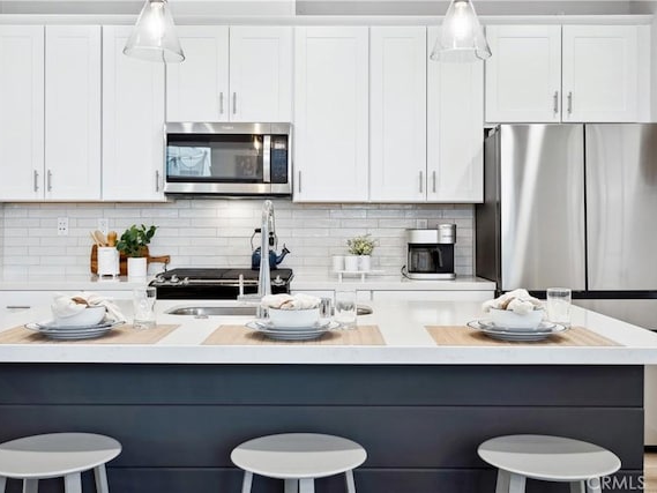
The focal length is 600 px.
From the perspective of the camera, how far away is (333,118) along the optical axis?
3.80 m

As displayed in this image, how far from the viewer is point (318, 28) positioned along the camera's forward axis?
379cm

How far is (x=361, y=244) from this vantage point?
12.9ft

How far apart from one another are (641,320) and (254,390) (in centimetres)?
253

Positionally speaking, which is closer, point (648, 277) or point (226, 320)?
point (226, 320)

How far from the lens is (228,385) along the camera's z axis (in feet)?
5.95

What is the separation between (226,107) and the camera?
3790 millimetres

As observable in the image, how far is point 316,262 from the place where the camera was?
418 centimetres

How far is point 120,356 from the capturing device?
163 centimetres

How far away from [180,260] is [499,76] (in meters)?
2.42

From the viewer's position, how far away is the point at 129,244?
3.93 m

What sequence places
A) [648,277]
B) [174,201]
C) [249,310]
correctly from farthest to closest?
[174,201] > [648,277] > [249,310]

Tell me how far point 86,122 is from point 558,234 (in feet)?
9.57

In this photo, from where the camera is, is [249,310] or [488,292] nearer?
[249,310]

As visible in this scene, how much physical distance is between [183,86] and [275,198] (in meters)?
0.92

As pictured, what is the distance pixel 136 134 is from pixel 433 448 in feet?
9.16

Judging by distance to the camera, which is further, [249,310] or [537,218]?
[537,218]

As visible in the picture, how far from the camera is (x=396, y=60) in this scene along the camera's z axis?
3.80m

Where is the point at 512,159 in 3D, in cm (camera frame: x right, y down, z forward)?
(103, -48, 338)

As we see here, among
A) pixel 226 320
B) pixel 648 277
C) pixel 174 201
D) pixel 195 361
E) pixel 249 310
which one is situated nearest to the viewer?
pixel 195 361

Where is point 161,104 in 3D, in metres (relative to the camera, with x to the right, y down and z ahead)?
(-1.05, -0.89, 3.77)

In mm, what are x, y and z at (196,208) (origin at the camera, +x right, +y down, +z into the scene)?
(-908, -263, 4164)

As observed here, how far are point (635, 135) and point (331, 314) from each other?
7.52 feet
